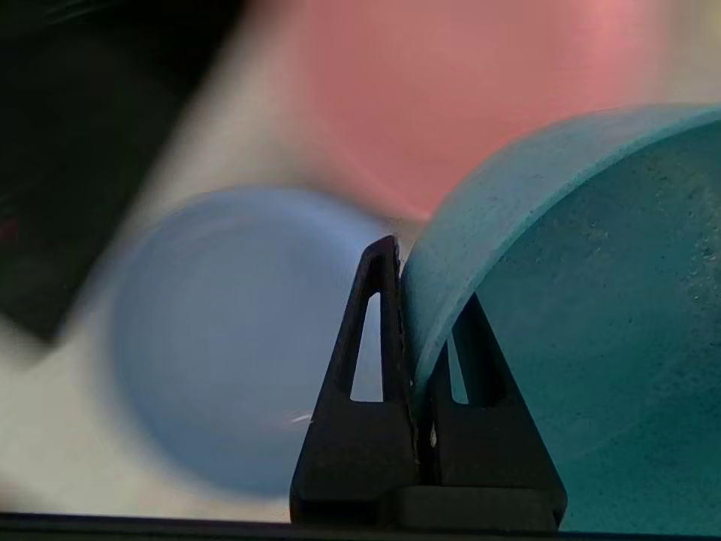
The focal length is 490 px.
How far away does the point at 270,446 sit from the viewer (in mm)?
325

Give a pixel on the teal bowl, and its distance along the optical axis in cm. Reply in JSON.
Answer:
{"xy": [639, 315], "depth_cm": 16.6}

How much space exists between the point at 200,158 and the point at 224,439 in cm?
18.2

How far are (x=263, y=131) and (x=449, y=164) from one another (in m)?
0.119

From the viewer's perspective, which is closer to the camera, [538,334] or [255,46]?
[538,334]

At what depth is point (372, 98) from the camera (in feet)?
1.024

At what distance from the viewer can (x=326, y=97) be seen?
12.12 inches

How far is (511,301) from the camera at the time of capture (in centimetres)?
16.0

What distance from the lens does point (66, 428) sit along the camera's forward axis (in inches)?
13.07

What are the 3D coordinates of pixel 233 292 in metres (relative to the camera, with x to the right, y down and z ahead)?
(-0.080, 0.014, 0.305)

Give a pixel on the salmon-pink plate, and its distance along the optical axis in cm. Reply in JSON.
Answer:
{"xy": [444, 98], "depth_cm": 31.8}

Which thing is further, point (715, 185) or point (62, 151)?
point (62, 151)

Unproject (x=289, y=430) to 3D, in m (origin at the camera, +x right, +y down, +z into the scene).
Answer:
(-0.048, 0.107, 0.325)

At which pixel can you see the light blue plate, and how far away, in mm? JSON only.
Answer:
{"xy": [227, 337], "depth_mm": 311}

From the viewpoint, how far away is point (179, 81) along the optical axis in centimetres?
30.0

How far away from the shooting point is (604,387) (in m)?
0.173

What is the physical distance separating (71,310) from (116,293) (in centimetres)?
4.4

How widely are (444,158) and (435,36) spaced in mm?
80

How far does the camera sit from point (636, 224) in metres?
0.152
